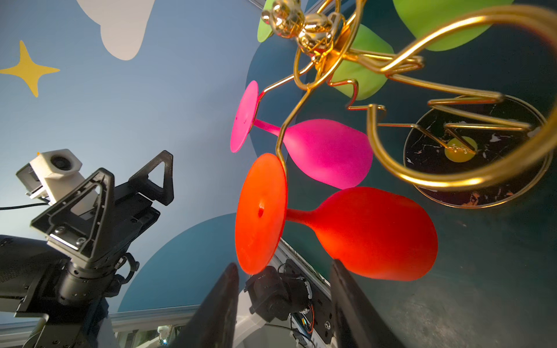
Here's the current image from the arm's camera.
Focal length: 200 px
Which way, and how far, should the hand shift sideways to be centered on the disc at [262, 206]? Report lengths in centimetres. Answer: left by 1
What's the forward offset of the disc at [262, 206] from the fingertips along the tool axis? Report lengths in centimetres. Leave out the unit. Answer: 5
